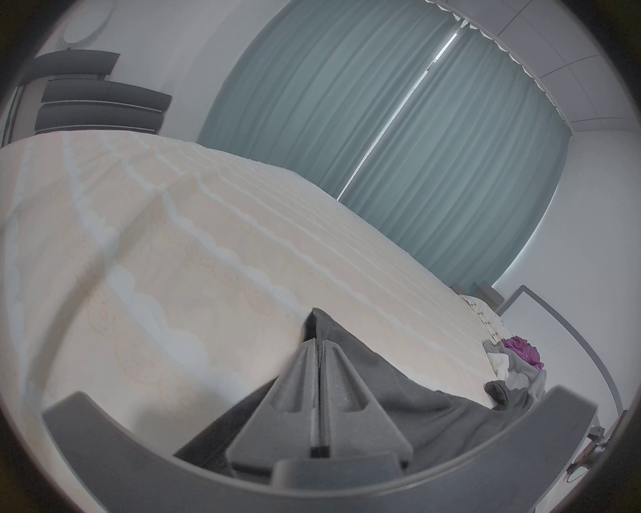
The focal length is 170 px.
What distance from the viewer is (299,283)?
0.163m

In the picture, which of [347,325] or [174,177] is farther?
[174,177]

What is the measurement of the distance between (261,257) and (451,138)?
1.597 m

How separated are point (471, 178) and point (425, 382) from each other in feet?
5.170

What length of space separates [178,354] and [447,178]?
1.587 meters

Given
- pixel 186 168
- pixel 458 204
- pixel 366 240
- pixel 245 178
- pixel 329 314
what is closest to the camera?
pixel 329 314

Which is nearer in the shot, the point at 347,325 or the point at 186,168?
the point at 347,325

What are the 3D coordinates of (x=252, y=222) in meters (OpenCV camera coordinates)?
(-0.083, -0.042, 0.203)

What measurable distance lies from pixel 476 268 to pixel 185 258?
1924mm

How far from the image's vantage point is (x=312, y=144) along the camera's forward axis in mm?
1235

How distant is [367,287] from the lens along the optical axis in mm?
244

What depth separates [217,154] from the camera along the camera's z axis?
1.314ft

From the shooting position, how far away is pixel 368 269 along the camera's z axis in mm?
313

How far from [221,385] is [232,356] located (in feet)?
0.055

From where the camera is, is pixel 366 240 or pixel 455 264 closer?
pixel 366 240

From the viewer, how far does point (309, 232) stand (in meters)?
0.288

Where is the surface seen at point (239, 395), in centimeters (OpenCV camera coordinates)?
(-3.8, 6.6, 6.3)

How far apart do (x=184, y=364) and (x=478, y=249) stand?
185.2 centimetres

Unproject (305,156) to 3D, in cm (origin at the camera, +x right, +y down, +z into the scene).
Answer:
(-11.9, -80.5, 127.6)

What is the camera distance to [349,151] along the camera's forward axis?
119.0cm

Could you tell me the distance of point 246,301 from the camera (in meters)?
0.112

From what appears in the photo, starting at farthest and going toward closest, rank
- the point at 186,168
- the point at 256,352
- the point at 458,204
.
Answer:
1. the point at 458,204
2. the point at 186,168
3. the point at 256,352

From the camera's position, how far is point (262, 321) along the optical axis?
107 mm
